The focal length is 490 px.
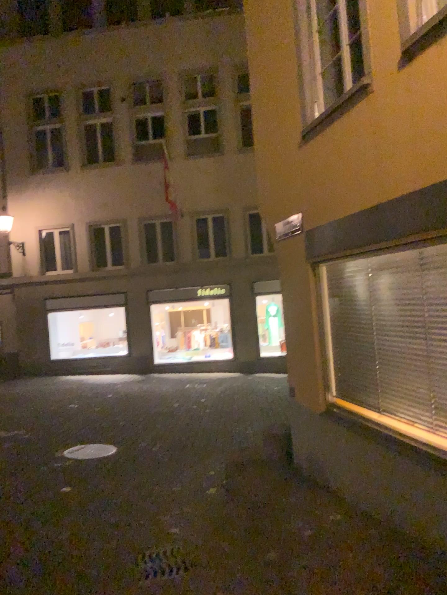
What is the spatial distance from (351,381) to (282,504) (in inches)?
50.6

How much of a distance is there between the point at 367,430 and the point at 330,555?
1.07 metres

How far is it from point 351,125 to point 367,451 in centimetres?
260

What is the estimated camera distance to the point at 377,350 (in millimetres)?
4148

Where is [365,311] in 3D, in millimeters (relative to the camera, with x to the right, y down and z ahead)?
(1228, 176, 4246)

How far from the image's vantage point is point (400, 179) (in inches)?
131

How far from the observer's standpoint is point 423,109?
308cm

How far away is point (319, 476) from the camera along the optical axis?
15.6 ft

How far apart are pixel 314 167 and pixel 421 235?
1.65m

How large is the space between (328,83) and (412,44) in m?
1.44

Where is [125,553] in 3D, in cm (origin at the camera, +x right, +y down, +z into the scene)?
(-75, 204, 383)

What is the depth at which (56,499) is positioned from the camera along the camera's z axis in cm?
497

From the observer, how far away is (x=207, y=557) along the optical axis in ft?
11.9

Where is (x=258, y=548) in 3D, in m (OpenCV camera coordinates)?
(0.27, 1.93, 3.70)

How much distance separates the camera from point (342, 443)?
4.32m

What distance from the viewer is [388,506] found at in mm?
3703

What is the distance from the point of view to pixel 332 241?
436 centimetres
